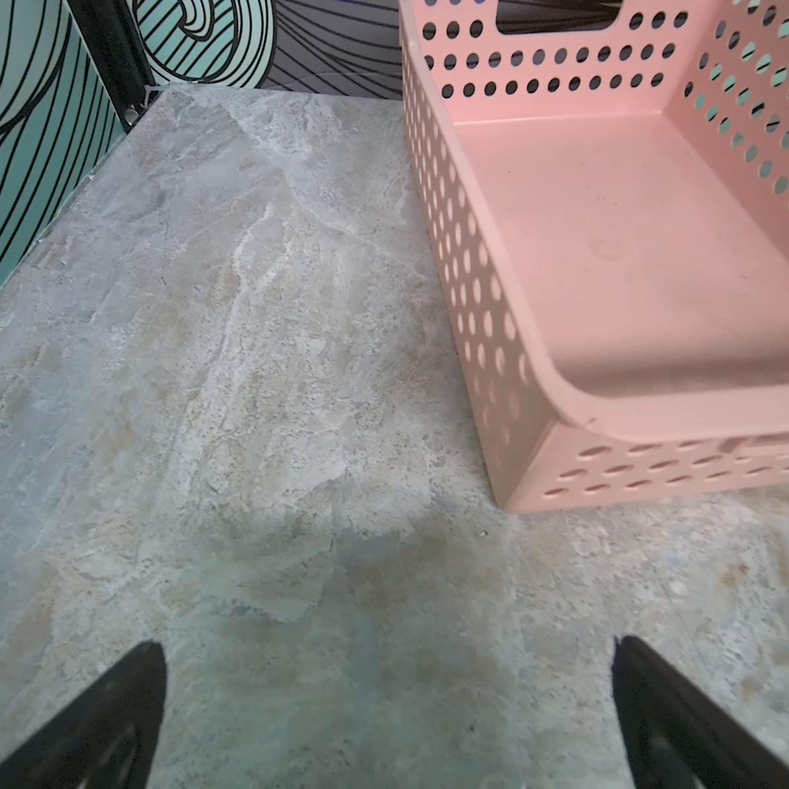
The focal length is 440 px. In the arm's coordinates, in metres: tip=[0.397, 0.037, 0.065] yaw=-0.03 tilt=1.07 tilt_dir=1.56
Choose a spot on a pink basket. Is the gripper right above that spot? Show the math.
Pink basket: pixel (726, 217)
Spot straight below the gripper: (387, 686)
Gap right in the picture ≈ 0.201 m
Gap up in the picture ≈ 0.218 m
Picture right, in the arm's axes = (cos(yaw), sin(yaw)) = (cos(-0.03), sin(-0.03)) = (1.000, -0.030)
Picture up, in the arm's axes = (-sin(yaw), cos(yaw)) = (0.030, 1.000)
Move = gap right × picture right + gap up × picture up = 0.201 × (1.000, -0.030) + 0.218 × (0.030, 1.000) = (0.208, 0.212) m
New position = tip + move = (0.397, 0.037) + (0.208, 0.212) = (0.605, 0.249) m
Distance to move = √(0.208² + 0.212²) = 0.297 m
Lined up (within 0.02 m)? 0.297 ≥ 0.02, so no
